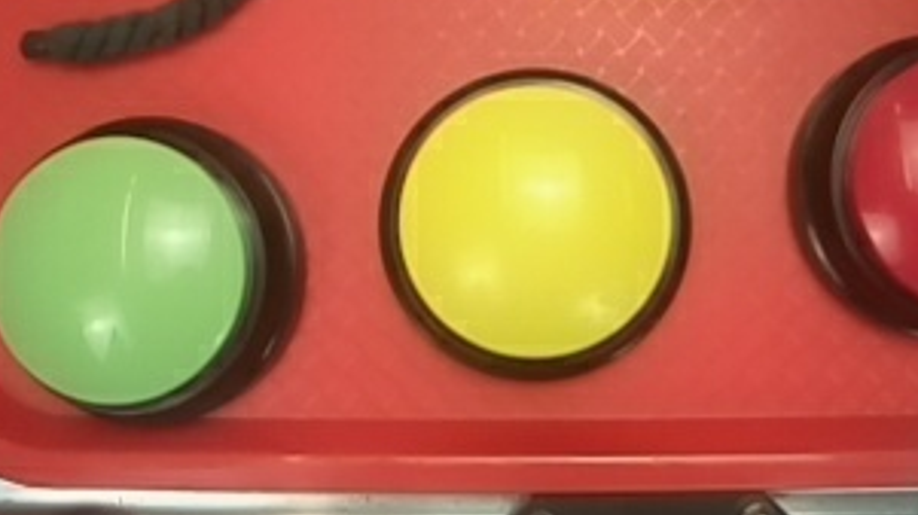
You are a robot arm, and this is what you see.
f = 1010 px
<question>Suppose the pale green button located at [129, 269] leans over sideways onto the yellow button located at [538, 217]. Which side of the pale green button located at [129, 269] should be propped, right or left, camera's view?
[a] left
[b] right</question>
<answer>b</answer>
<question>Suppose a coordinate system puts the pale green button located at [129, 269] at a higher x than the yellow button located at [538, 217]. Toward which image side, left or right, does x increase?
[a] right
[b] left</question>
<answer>b</answer>
